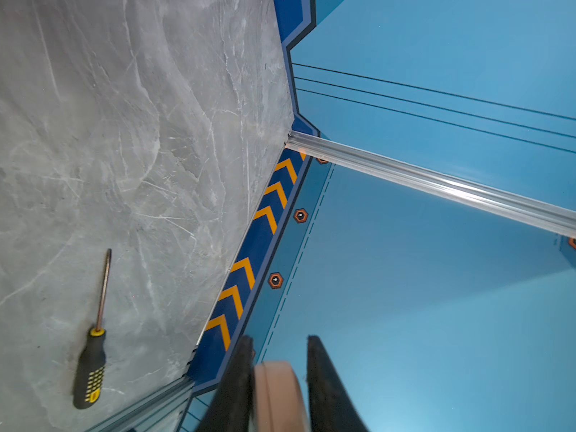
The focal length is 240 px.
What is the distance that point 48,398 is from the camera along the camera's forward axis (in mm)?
274

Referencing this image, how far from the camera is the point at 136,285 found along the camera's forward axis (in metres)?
0.343

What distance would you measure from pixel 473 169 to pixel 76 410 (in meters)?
0.885

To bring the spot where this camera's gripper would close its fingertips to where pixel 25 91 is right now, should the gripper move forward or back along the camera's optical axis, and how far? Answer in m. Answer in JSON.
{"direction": "forward", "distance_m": 0.079}

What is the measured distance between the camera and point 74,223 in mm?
236

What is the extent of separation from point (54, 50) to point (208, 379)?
2.362 ft

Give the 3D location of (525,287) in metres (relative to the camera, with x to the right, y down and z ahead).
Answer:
(0.589, 0.164, 0.619)

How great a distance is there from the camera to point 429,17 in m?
0.370

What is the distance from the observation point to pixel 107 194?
259mm

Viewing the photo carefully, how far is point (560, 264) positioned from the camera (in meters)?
0.622

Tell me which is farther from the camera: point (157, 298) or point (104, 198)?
point (157, 298)

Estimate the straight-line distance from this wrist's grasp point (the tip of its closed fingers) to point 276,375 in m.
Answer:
0.025

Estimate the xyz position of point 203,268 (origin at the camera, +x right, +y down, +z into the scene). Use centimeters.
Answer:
(-17.7, 10.3, 50.4)

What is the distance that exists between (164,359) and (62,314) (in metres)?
0.276

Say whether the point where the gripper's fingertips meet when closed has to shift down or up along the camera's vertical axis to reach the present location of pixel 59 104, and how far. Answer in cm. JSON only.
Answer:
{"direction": "up", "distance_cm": 13.7}

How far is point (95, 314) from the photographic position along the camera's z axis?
297mm

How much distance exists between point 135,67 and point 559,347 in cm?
95.2

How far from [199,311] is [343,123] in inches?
22.83

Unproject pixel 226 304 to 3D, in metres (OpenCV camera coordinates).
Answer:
(-0.180, 0.241, 0.708)

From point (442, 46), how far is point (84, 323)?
63.7 cm

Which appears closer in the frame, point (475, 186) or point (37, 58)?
point (37, 58)

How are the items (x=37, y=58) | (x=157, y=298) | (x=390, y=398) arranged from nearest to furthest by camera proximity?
1. (x=37, y=58)
2. (x=157, y=298)
3. (x=390, y=398)

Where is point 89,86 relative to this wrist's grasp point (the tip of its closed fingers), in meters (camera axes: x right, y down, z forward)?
(-0.174, -0.158, 0.115)

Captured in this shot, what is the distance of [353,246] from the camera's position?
0.703 meters

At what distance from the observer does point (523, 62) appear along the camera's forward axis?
1.233ft

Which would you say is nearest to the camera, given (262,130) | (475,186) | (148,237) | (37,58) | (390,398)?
(37,58)

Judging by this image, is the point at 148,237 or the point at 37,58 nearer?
the point at 37,58
